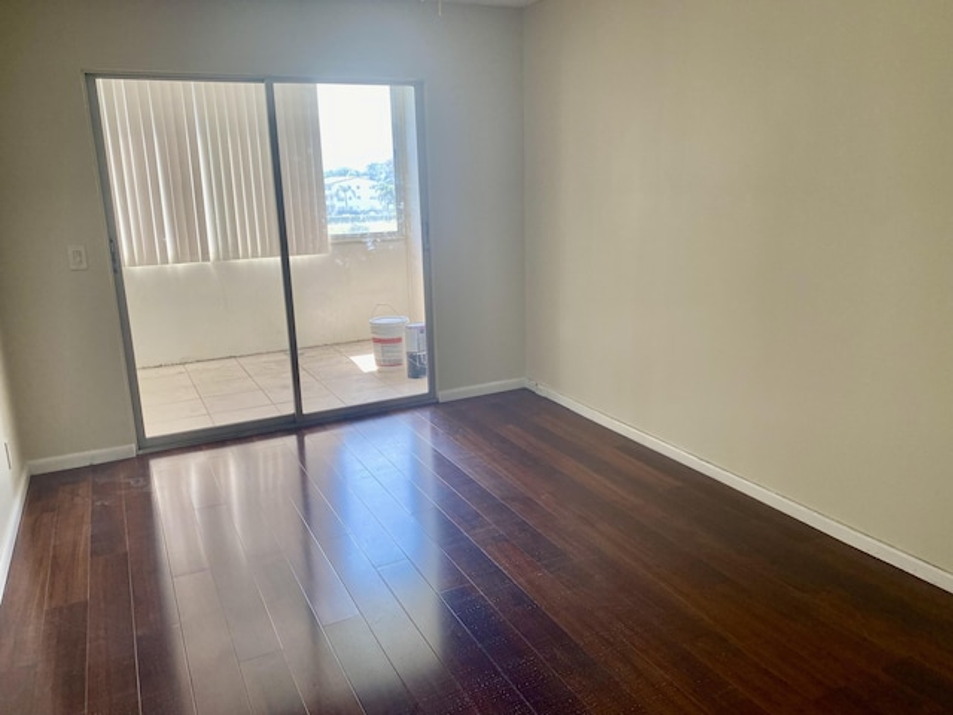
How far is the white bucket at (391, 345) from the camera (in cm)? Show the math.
Edges: (388, 316), (388, 367)
Real span ≈ 35.6 cm
Span in the image = 367 - 316 = 51 px
Focal length ≈ 710 px
Distance = focal length · real span / span in the image = 710 · 35.6 / 51 = 495.6 cm
